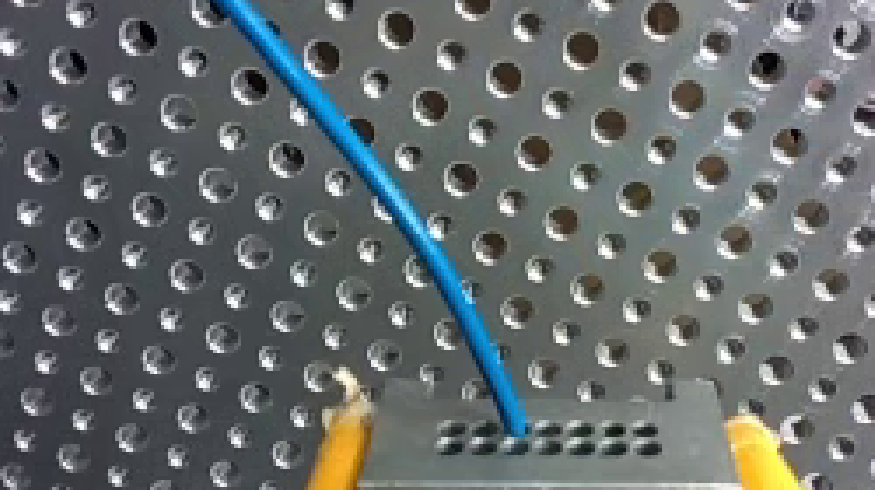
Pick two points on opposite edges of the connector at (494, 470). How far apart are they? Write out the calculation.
Physical size ~ 4.0 cm
Endpoints: (362, 470), (733, 470)
Size in pixels = 733 - 362 = 371 px
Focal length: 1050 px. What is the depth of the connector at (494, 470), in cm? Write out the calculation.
Depth = focal length * physical size / size in pixels = 1050 * 4.0 / 371 = 11.3 cm
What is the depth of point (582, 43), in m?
0.256
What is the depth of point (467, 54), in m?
0.255
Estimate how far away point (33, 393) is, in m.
0.304
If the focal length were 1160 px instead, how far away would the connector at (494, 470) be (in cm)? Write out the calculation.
Depth = focal length * physical size / size in pixels = 1160 * 4.0 / 371 = 12.5 cm
